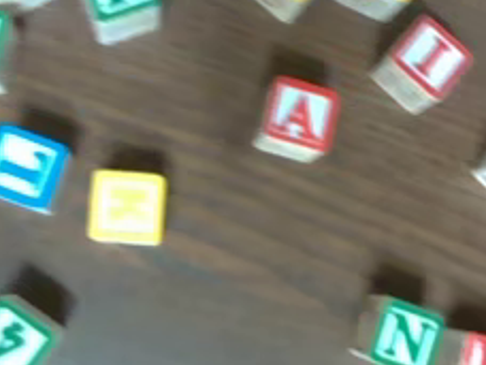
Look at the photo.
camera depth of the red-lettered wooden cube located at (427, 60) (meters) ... 0.322
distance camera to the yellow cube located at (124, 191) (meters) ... 0.300
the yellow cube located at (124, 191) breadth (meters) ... 0.031
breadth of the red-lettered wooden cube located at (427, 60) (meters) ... 0.038
